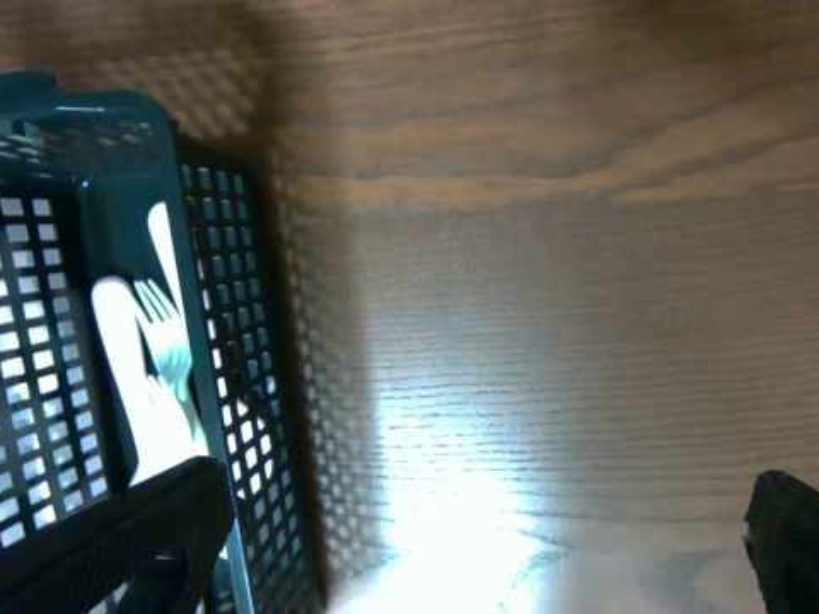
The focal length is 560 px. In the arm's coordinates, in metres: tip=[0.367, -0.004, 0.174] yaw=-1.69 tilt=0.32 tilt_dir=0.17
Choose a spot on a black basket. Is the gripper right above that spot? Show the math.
Black basket: at (67, 161)
Where the gripper would land: (522, 331)
Gap right in the picture ~ -0.211 m
Gap up in the picture ~ 0.082 m
Picture right, in the arm's axes = (cos(yaw), sin(yaw)) = (cos(-1.69), sin(-1.69)) = (-0.119, -0.993)
Picture up, in the arm's axes = (-sin(yaw), cos(yaw)) = (0.993, -0.119)
Move = gap right * picture right + gap up * picture up = -0.211 * (-0.119, -0.993) + 0.082 * (0.993, -0.119) = (0.107, 0.200) m
Goal = tip + move = (0.367, -0.004) + (0.107, 0.200) = (0.474, 0.196) m
Length of the move = sqrt(0.107**2 + 0.200**2) = 0.227 m
Lined up (within 0.02 m)? 0.227 >= 0.02, so no
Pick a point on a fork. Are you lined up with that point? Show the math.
Fork: at (161, 323)
Where the gripper would land: (522, 331)
Gap right in the picture ~ -0.188 m
Gap up in the picture ~ 0.003 m
Picture right, in the arm's axes = (cos(yaw), sin(yaw)) = (cos(-1.69), sin(-1.69)) = (-0.119, -0.993)
Picture up, in the arm's axes = (-sin(yaw), cos(yaw)) = (0.993, -0.119)
Move = gap right * picture right + gap up * picture up = -0.188 * (-0.119, -0.993) + 0.003 * (0.993, -0.119) = (0.025, 0.186) m
Goal = tip + move = (0.367, -0.004) + (0.025, 0.186) = (0.392, 0.182) m
Length of the move = sqrt(0.025**2 + 0.186**2) = 0.188 m
Lined up (within 0.02 m)? 0.188 >= 0.02, so no
